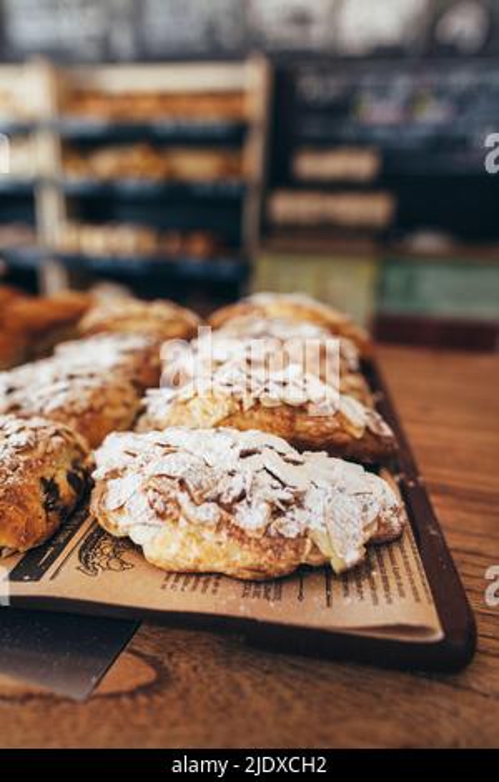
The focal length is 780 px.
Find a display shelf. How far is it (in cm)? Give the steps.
Location: (162, 267)
Endpoints: (52, 255), (248, 272)
Size in the image = sqrt((248 - 52)^2 + (272 - 255)^2) = 197 px
Real size: about 65.0 cm
Distance from the camera = focal length * real size / size in the image = 780 * 65.0 / 197 = 257.4 cm
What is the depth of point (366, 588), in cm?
57.9
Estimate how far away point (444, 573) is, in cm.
59.9
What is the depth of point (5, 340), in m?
1.067
